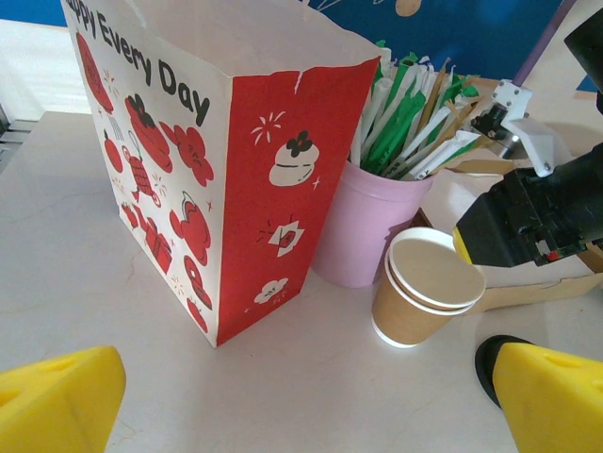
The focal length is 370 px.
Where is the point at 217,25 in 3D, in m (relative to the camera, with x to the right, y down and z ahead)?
(-0.077, -0.182, 0.335)

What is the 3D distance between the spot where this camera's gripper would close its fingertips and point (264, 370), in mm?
271

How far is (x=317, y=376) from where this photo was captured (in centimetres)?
34.8

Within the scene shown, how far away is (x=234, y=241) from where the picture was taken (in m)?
0.249

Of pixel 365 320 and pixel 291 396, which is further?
pixel 365 320

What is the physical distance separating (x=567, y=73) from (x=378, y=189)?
1.732ft

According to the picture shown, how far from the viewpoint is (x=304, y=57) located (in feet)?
0.899

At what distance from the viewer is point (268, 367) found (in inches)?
13.59

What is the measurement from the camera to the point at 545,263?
9.88 inches

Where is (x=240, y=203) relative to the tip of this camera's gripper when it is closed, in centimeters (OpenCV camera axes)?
(-3.9, -4.9, 13.5)

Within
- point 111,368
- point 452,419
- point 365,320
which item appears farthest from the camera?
point 365,320

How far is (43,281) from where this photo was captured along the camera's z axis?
367 millimetres

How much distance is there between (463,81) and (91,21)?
11.44 inches

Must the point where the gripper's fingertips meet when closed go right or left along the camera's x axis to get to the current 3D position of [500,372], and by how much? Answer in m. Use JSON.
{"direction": "right", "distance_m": 0.048}

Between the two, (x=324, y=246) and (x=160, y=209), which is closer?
(x=160, y=209)

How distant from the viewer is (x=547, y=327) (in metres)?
0.432

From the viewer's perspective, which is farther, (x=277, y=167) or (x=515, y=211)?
(x=515, y=211)

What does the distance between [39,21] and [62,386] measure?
573 millimetres

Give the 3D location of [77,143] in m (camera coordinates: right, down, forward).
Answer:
(-0.315, -0.115, 0.516)

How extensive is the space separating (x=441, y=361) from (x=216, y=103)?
336 mm

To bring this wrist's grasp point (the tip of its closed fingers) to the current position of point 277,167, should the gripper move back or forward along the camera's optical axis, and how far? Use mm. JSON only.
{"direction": "forward", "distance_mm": 137}

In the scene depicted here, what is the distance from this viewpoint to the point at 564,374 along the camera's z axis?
2.85 inches

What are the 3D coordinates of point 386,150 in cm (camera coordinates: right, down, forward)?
(7.4, -6.6, 32.4)

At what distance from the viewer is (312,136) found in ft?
0.764

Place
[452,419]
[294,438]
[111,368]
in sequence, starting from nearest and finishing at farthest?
[111,368] < [294,438] < [452,419]

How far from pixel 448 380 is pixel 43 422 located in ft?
1.225

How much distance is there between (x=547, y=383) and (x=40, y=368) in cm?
10.6
